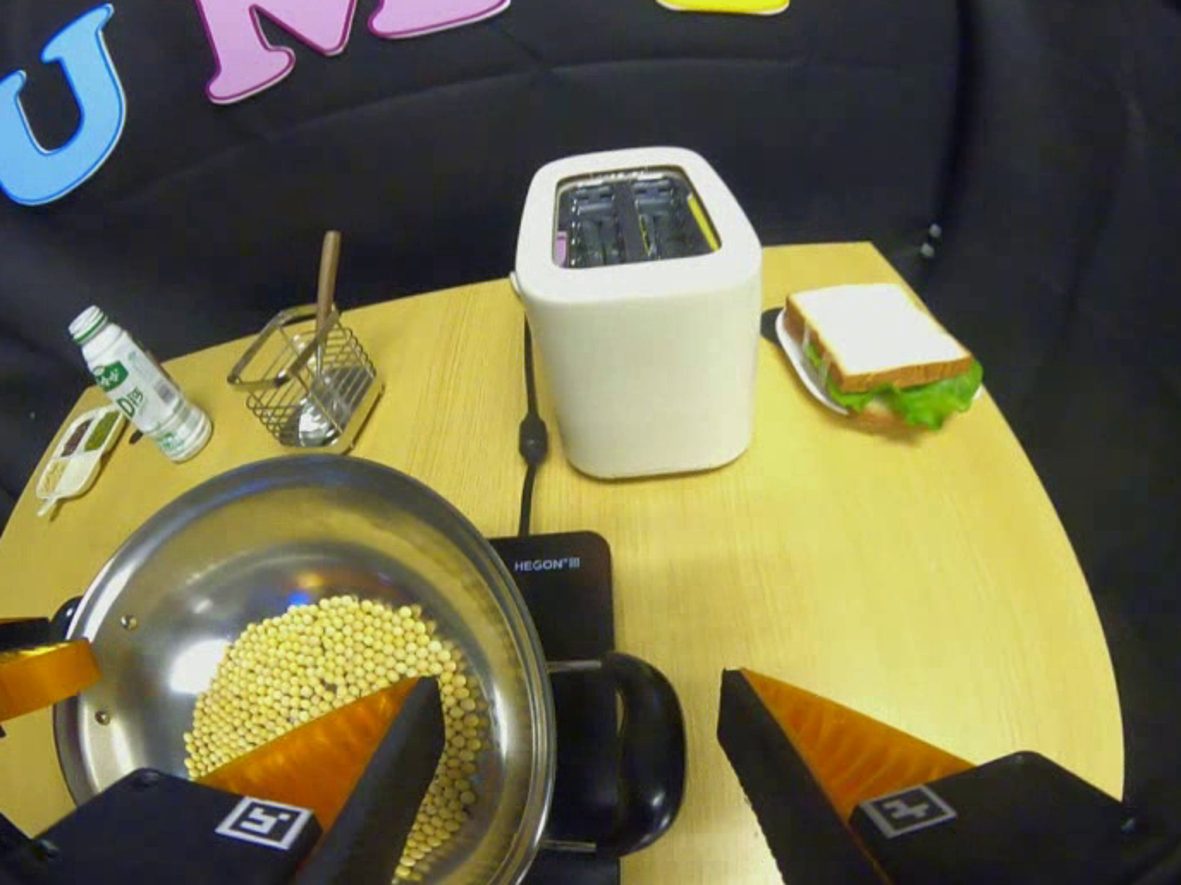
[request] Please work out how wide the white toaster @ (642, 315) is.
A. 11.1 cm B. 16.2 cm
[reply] A
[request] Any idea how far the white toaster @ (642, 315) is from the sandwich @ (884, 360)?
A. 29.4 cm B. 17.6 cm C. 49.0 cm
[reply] B
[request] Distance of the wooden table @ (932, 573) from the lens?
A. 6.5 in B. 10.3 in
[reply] B
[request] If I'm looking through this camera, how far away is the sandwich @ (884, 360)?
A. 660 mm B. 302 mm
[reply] B
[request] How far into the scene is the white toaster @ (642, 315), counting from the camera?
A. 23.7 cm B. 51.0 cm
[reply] A
